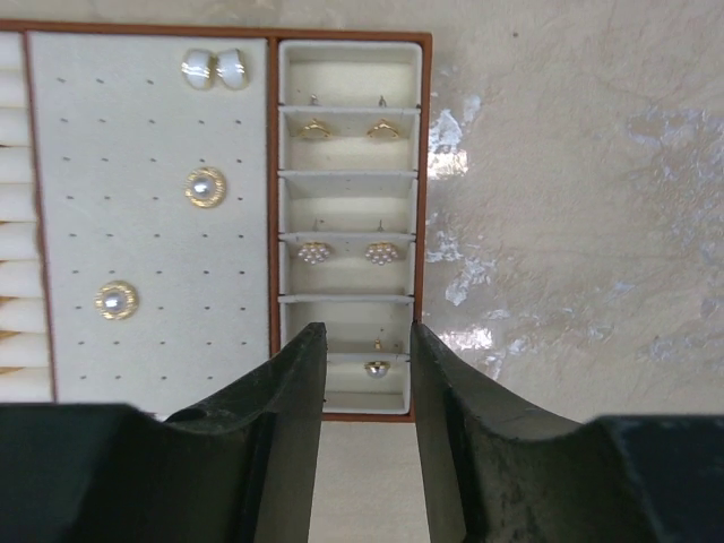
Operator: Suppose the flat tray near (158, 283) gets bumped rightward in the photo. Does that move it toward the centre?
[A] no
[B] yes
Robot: [B] yes
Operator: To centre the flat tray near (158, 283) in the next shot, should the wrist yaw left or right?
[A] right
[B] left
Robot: [B] left
